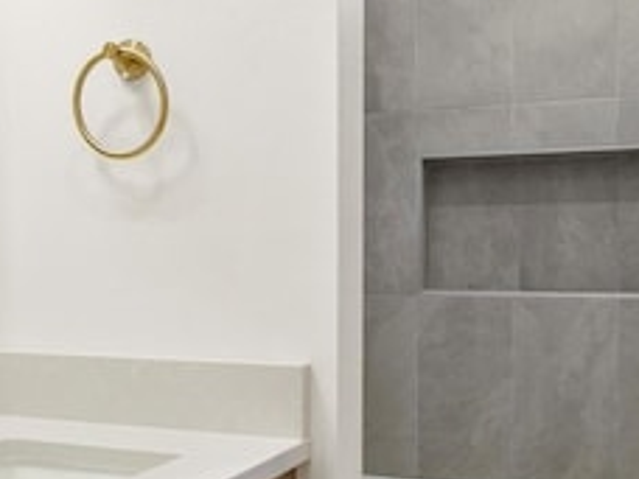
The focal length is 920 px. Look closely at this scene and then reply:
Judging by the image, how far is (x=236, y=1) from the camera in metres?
1.41

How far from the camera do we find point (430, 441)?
318 cm

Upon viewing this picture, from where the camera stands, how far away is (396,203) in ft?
10.6

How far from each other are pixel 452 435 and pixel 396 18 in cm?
145

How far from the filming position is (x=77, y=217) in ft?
4.89

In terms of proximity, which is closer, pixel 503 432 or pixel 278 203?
pixel 278 203

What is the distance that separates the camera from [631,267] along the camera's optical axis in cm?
309

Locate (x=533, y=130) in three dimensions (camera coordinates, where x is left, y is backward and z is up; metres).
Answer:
(-0.68, -3.10, 0.35)

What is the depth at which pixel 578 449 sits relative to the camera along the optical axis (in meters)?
3.02

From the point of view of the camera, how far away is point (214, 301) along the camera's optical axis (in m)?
1.40

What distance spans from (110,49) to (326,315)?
20.9 inches

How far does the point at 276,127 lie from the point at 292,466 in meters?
0.50

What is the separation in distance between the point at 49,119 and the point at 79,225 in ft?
0.62

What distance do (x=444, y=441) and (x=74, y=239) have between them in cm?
199

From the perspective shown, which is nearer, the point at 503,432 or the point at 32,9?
the point at 32,9

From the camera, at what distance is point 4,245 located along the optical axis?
153 cm

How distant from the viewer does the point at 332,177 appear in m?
1.36

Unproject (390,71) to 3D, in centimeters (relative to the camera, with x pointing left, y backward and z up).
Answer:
(-24, -328, 58)

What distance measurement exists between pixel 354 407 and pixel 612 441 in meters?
1.84

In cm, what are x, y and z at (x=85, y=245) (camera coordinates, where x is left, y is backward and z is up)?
(39, -148, -1)
